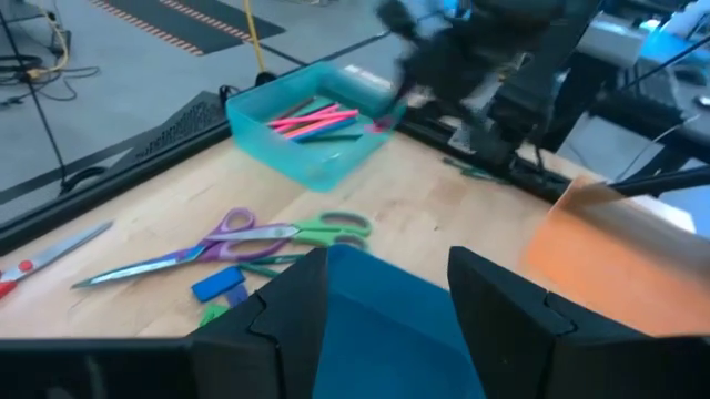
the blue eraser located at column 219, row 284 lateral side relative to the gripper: Left.
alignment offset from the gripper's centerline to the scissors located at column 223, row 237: Left by 16 cm and down by 12 cm.
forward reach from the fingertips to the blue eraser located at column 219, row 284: 21 cm.
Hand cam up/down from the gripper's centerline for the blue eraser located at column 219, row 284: Down.
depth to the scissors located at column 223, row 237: 40 cm.
